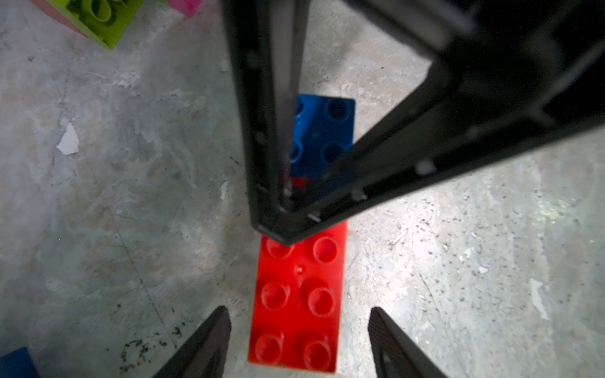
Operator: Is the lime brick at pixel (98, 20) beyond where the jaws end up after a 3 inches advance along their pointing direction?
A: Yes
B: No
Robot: A
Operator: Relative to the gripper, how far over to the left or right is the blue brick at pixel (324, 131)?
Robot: right: 0.4 inches
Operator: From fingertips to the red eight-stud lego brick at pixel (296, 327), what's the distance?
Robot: 0.7 inches
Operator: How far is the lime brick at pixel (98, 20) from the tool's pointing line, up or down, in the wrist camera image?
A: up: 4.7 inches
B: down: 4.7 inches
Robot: A
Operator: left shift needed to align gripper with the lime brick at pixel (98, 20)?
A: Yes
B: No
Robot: A
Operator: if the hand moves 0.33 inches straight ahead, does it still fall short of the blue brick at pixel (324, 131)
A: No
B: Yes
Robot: B
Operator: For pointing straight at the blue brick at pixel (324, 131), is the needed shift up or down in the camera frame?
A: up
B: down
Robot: A
